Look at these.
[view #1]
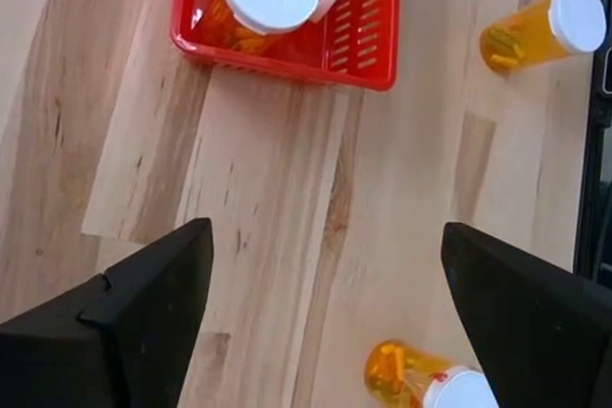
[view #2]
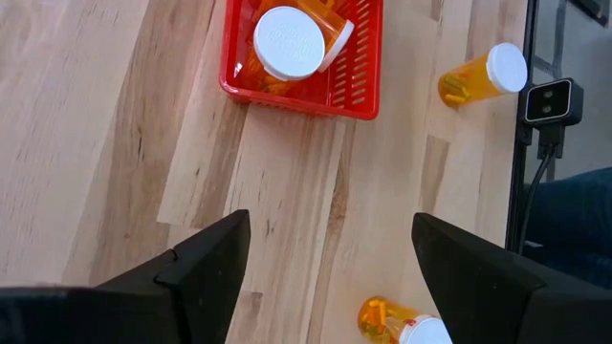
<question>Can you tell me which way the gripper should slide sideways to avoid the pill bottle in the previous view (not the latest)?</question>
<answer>Left</answer>
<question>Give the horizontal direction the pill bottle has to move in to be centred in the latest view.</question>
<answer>Left</answer>
